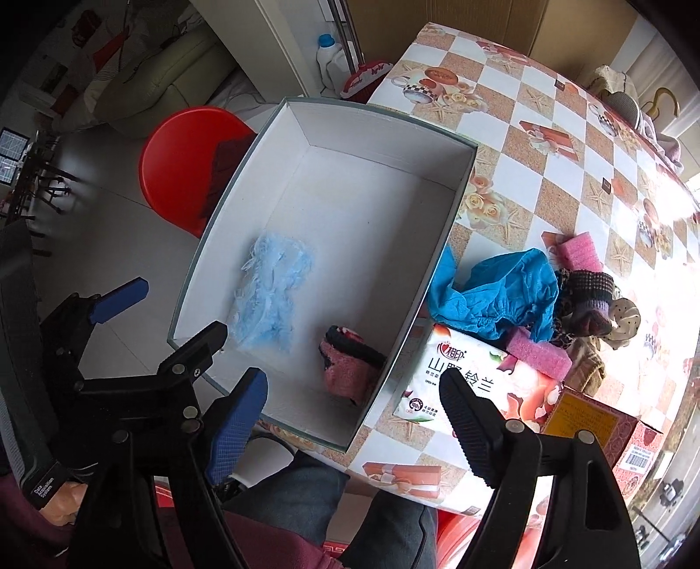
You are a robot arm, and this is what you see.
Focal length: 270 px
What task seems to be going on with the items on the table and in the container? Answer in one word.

Sorting

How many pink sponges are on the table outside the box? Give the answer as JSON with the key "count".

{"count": 2}

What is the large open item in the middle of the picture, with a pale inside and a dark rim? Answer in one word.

Box

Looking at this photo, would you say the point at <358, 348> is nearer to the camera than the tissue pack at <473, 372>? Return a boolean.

false

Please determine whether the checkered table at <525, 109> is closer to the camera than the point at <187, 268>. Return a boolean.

true

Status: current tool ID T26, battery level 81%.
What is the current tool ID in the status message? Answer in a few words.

T26

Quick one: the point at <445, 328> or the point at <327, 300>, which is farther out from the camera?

the point at <327, 300>

